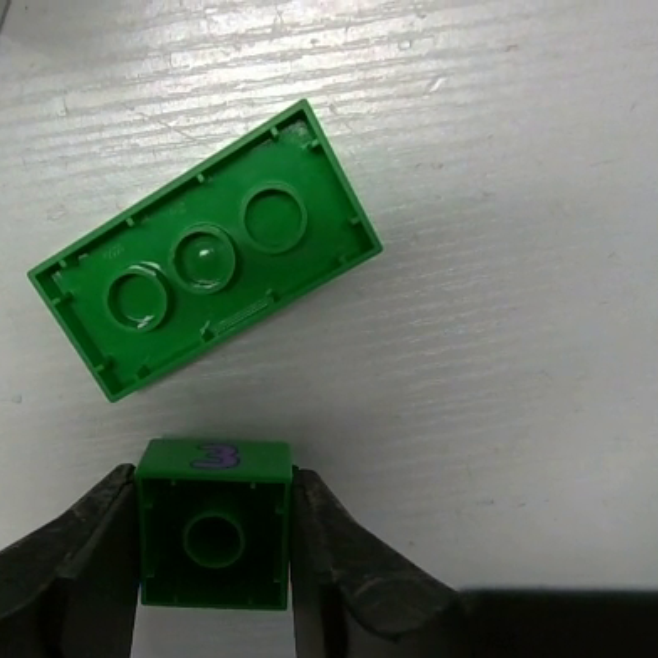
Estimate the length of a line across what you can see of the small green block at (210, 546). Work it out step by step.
True size: about 3.5 cm
Edges: (208, 605), (216, 439)
Size in pixels = sqrt((216 - 208)^2 + (605 - 439)^2) = 166 px
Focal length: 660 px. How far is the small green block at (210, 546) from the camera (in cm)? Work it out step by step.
Distance from the camera = focal length * true size / size in pixels = 660 * 3.5 / 166 = 13.9 cm
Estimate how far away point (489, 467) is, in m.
0.15
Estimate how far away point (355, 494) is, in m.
0.16
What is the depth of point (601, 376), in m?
0.14
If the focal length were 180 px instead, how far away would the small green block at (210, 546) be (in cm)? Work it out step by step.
Distance from the camera = focal length * true size / size in pixels = 180 * 3.5 / 166 = 3.8 cm
